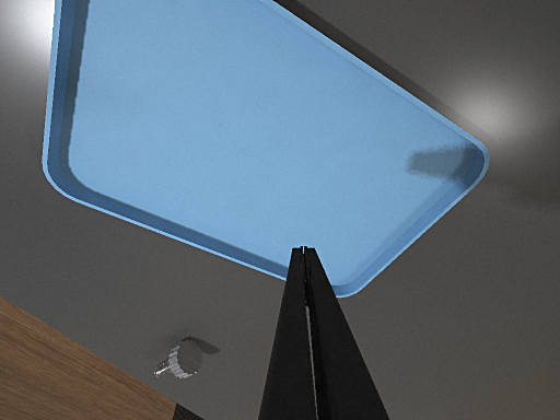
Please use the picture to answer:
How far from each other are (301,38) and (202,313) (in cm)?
28.0

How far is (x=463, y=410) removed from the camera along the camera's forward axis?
46.9cm

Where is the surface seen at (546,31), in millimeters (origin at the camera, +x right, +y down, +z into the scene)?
(152, -102, 164)

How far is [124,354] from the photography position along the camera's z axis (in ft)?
1.219

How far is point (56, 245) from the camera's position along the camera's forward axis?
262 millimetres

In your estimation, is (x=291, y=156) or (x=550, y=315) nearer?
(x=291, y=156)

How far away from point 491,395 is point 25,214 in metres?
0.630

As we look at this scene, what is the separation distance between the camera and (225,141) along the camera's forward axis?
20.0 cm

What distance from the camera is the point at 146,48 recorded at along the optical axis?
0.550 feet

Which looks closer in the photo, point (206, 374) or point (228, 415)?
point (206, 374)

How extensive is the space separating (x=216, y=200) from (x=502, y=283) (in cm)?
29.2

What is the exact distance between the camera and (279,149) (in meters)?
0.203

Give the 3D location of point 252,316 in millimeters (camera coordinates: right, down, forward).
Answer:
(-31, 119, 323)

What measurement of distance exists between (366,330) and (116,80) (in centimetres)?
34.0

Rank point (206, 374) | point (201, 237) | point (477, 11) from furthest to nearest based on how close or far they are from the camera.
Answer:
1. point (206, 374)
2. point (201, 237)
3. point (477, 11)

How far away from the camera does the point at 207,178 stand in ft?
0.713

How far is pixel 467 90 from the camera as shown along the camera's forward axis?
0.601 feet
